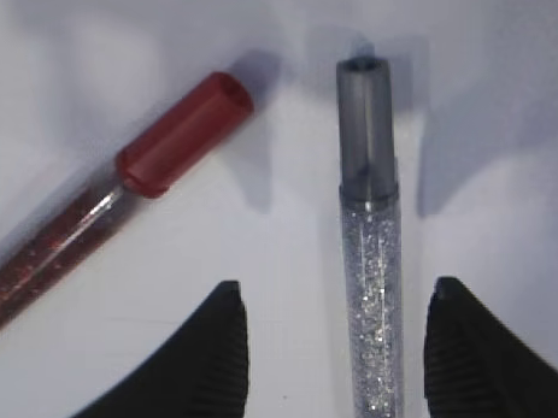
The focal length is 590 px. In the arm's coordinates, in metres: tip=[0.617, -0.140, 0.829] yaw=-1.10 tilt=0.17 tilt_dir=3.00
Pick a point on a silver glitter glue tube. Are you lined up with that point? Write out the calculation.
Silver glitter glue tube: at (369, 305)
Going straight down, the gripper lands at: (340, 229)
Offset right in the picture ~ 0.008 m
Offset up in the picture ~ -0.020 m
Picture right, in the arm's axes = (cos(yaw), sin(yaw)) = (cos(-1.10), sin(-1.10)) = (0.454, -0.891)
Picture up, in the arm's axes = (-sin(yaw), cos(yaw)) = (0.891, 0.454)
Move = offset right * picture right + offset up * picture up = 0.008 * (0.454, -0.891) + (-0.020) * (0.891, 0.454) = (-0.014, -0.016) m
Goal = tip + move = (0.617, -0.140) + (-0.014, -0.016) = (0.603, -0.156) m
Distance to move = sqrt((-0.014)**2 + (-0.016)**2) = 0.021 m
Lined up (within 0.02 m)? 0.021 >= 0.02, so no
